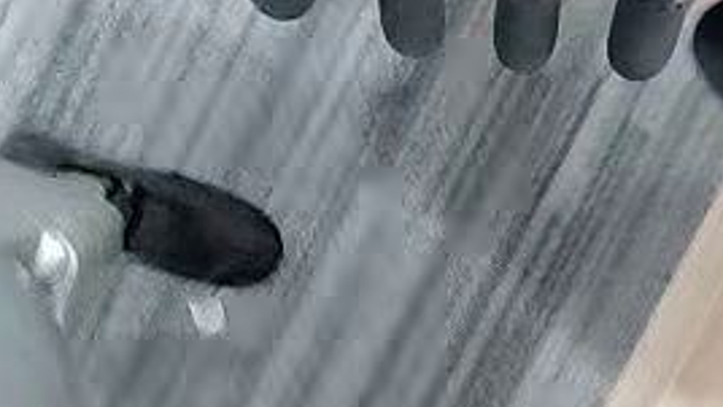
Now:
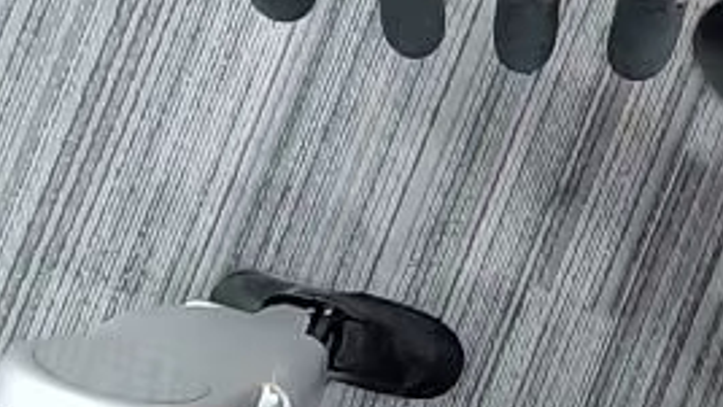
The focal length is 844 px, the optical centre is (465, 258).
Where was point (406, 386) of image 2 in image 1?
[215, 273]
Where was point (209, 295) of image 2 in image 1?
out of view
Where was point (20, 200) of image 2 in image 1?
out of view
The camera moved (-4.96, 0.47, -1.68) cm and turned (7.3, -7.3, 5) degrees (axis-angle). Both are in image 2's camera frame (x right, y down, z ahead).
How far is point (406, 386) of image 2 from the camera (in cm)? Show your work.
In image 1: (215, 273)
Lens distortion: small
With the camera's turn undone = (215, 273) rotated by (-7.3, 7.3, -5) degrees = (333, 396)
Parallax in x = 333 - 406 = -73 px
Pixels from centre = 333 - 465 = -132 px
Depth = (focal length * move right - pixels from centre * move ahead) / parallax = (844 * (-4.96) - (-132) * (-1.68)) / (-73) = (-4186.24 - 221.76) / (-73) = -4408 / (-73) = 60.4 cm
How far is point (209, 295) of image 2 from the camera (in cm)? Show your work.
In image 1: out of view, so can't triangulate
Depth: about 59.6 cm
